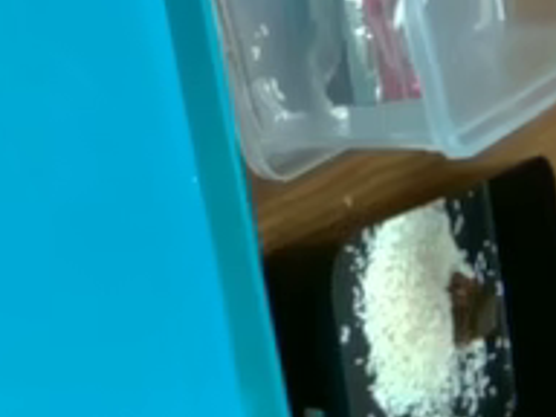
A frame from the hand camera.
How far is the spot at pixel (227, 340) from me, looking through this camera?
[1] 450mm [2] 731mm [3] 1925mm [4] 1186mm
1
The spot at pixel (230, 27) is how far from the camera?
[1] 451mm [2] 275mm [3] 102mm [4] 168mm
1
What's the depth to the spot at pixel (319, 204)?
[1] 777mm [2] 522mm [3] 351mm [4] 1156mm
2
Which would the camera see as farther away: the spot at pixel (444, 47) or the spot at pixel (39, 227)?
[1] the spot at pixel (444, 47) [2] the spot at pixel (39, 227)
1
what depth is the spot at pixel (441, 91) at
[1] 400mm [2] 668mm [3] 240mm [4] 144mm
1
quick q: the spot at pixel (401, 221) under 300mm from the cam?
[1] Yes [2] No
2
